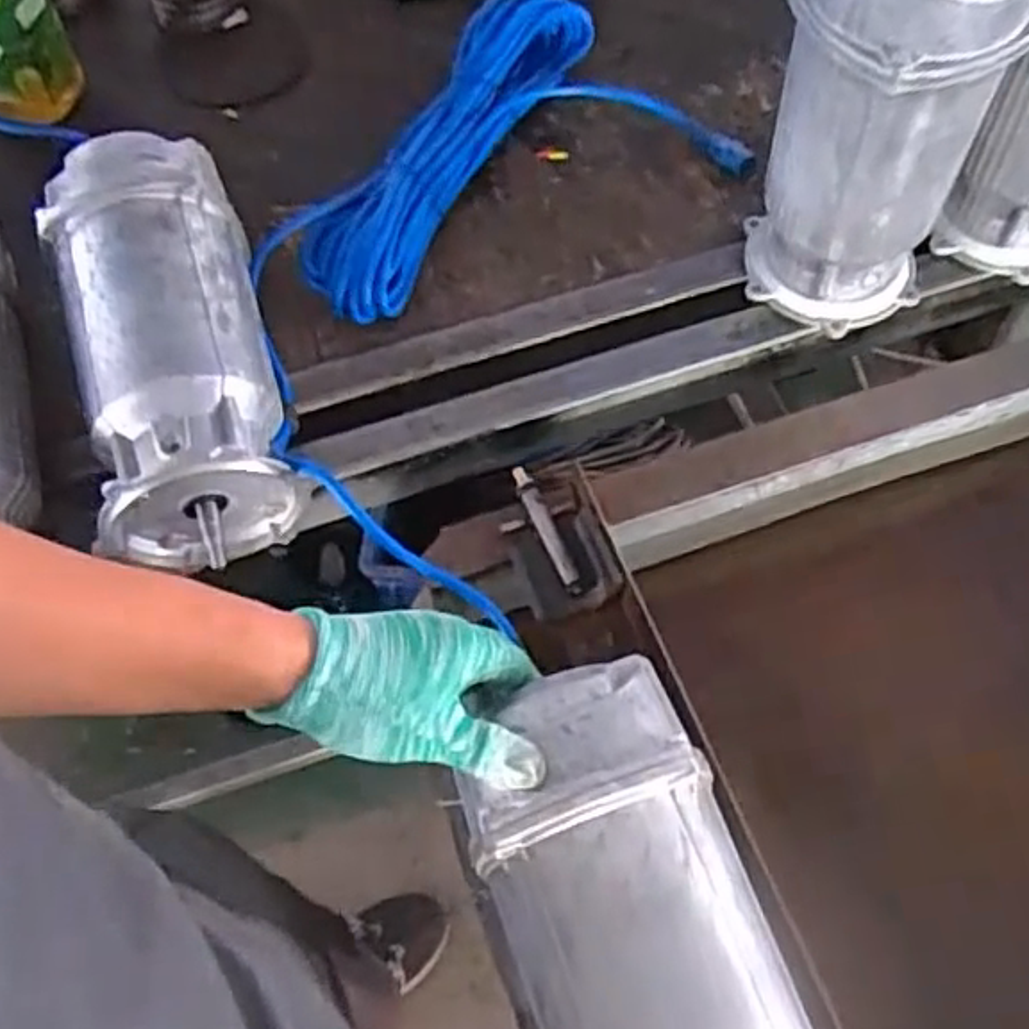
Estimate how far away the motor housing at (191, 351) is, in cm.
70.5
